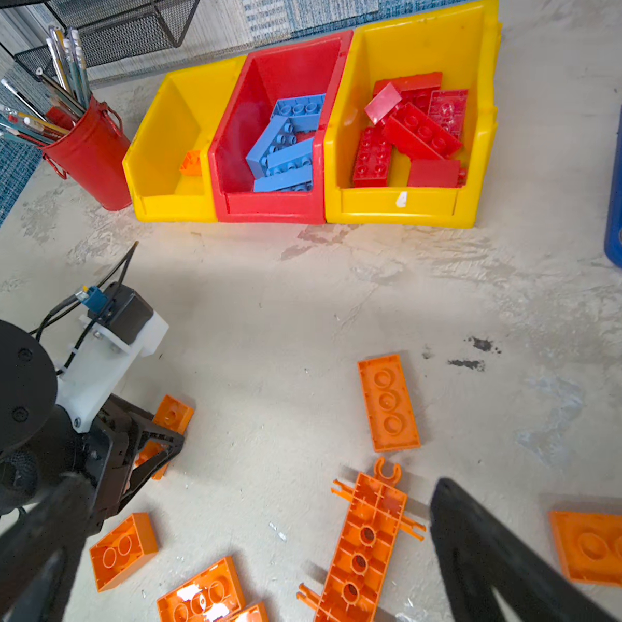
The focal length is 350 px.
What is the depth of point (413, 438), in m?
0.247
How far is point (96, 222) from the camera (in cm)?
51.9
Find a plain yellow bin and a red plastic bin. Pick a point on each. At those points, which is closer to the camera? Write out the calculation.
Plain yellow bin: at (449, 40), depth: about 31.8 cm
Red plastic bin: at (297, 70), depth: about 38.8 cm
Compare the depths: 31.8 < 38.8
Answer: plain yellow bin
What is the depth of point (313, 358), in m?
0.308
